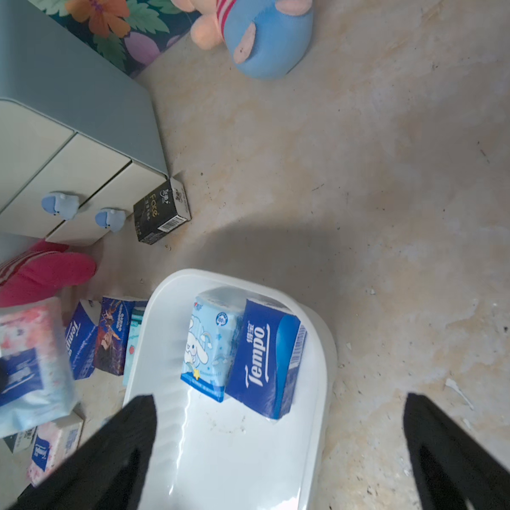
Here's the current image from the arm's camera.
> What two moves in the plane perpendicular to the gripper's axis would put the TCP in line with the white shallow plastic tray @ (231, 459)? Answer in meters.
Left by 0.03 m, then down by 0.18 m
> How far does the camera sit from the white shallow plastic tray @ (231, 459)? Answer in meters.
0.25 m
